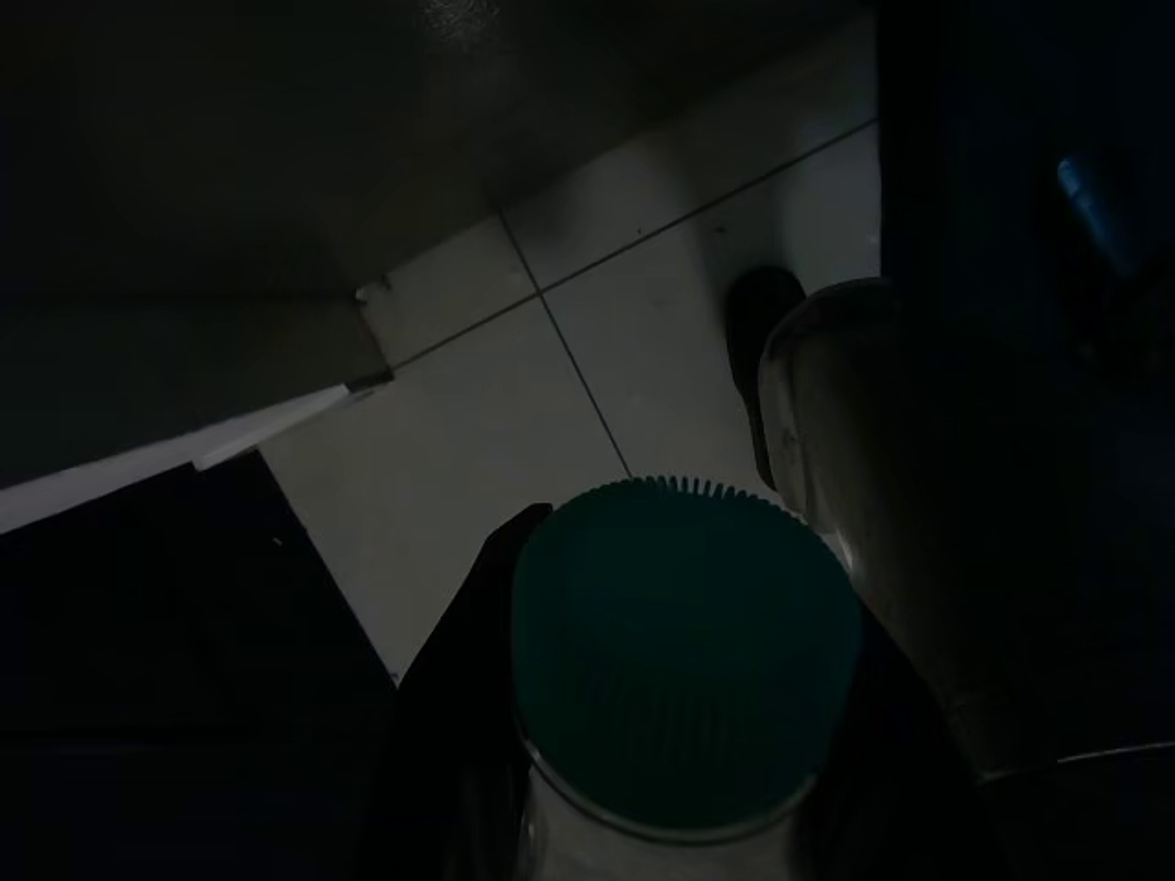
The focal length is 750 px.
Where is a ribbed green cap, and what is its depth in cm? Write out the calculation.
Position in the image: (687, 619)
Opposite edges: (674, 829), (694, 481)
Size in pixels = √((694 − 674)² + (829 − 481)²) = 349 px
Actual size ≈ 3.4 cm
Depth = focal length × actual size / size in pixels = 750 × 3.4 / 349 = 7.3 cm
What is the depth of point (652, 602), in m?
0.069
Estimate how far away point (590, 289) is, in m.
0.609
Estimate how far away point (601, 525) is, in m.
0.076
